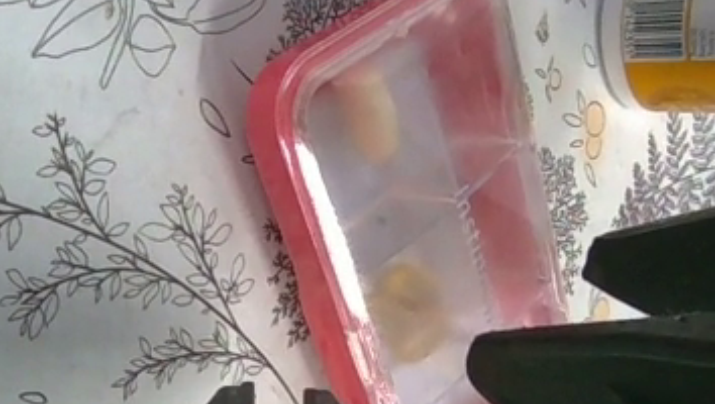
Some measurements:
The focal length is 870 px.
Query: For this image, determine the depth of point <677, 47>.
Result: About 0.237 metres.
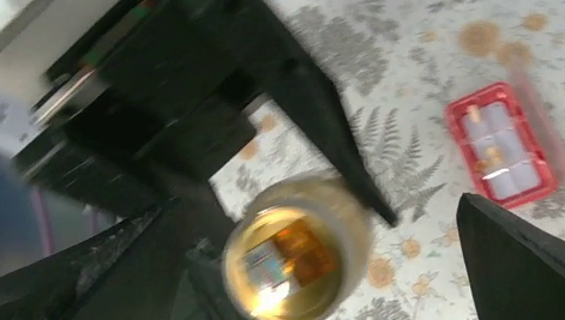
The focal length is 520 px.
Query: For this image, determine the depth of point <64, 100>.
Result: About 0.182 metres.
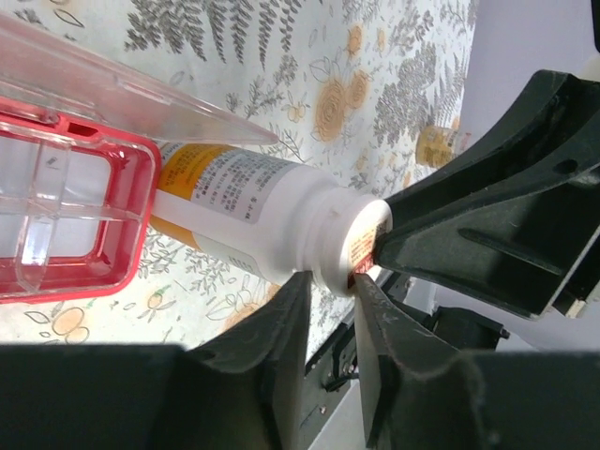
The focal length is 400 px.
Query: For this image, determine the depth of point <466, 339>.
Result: About 0.431 metres.
